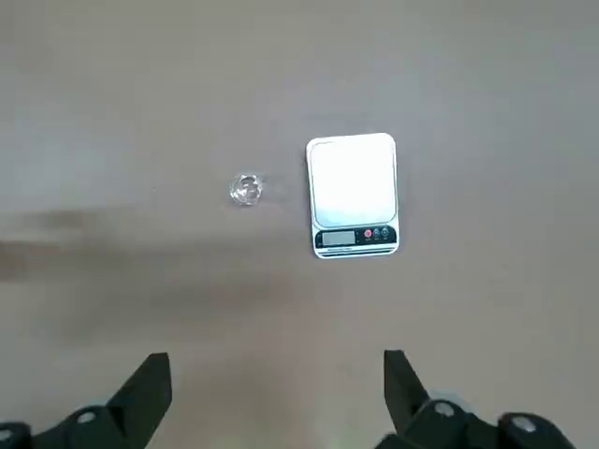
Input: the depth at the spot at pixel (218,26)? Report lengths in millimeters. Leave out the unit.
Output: 597
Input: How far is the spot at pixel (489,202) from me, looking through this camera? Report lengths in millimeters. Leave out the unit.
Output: 629
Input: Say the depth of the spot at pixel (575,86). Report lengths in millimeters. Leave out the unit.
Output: 604
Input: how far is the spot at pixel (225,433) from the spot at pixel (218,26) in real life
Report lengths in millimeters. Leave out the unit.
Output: 731
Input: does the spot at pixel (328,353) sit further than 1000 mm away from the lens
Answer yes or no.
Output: no
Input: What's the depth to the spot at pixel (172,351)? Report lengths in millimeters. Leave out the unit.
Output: 664
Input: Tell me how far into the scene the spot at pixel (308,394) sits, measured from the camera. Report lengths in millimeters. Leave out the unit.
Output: 673
